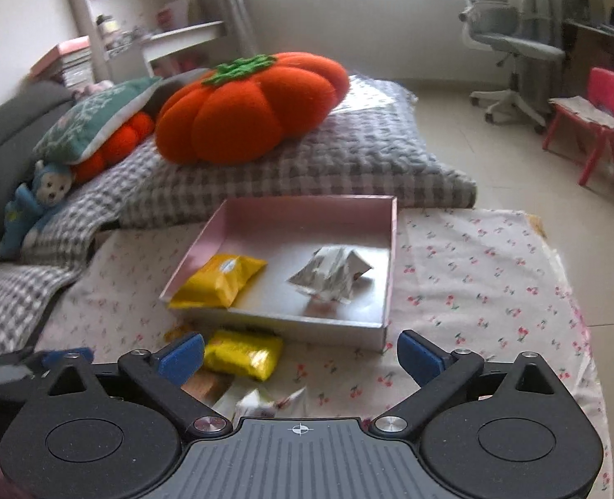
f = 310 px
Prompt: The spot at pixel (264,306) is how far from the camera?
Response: Depth: 13.9in.

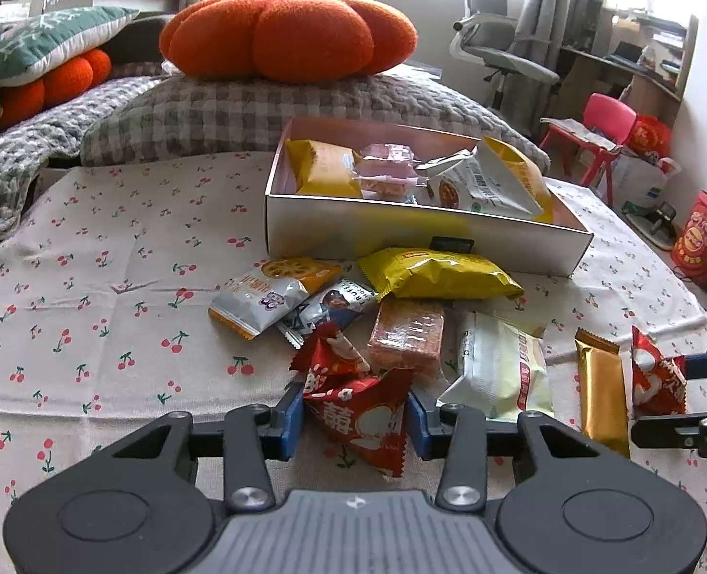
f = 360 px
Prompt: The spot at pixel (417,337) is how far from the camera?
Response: Depth: 6.9in.

